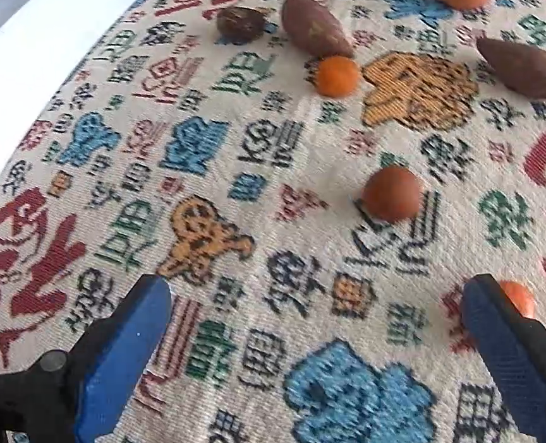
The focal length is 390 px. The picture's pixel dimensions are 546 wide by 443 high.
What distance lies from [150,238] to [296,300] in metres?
0.10

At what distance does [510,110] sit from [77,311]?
12.99 inches

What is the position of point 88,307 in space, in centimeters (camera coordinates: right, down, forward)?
(-11.4, 5.5, 21.8)

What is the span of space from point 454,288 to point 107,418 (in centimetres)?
17.4

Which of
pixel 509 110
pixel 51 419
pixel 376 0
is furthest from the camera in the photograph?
pixel 376 0

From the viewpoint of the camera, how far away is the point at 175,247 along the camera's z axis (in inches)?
9.06

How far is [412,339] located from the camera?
18.0cm

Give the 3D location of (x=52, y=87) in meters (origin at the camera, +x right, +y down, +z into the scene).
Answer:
(-0.232, -0.129, 0.339)

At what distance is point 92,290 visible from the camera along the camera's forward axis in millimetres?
223

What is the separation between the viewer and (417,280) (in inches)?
7.66

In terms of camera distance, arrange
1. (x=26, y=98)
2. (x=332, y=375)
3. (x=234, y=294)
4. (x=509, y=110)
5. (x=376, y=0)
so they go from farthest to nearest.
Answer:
(x=376, y=0), (x=26, y=98), (x=509, y=110), (x=234, y=294), (x=332, y=375)

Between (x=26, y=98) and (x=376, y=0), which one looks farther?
(x=376, y=0)

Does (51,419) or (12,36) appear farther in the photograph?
(12,36)

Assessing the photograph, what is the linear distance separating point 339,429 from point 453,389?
0.190 feet

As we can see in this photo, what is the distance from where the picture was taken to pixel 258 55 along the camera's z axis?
1.039 ft

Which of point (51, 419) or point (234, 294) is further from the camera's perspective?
point (234, 294)

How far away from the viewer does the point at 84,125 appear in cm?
30.6

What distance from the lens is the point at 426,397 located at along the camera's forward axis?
6.41 inches

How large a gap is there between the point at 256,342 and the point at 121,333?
111 millimetres

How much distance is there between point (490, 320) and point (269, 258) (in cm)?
13.9

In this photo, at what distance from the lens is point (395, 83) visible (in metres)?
0.27

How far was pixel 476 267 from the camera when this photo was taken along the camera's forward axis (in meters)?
0.19

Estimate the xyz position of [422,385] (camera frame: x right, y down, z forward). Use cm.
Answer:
(6.9, 8.2, 16.6)
